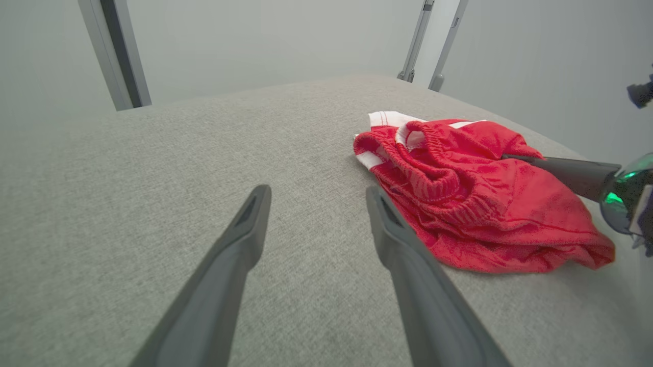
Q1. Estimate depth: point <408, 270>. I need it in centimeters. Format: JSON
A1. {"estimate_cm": 6.9}

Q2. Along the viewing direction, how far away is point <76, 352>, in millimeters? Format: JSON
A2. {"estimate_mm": 95}

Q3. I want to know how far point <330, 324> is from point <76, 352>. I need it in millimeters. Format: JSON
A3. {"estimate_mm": 108}

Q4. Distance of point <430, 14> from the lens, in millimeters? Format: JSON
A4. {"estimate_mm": 1023}

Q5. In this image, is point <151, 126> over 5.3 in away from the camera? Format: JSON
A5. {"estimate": true}

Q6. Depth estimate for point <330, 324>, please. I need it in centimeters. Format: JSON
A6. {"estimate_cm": 12.1}

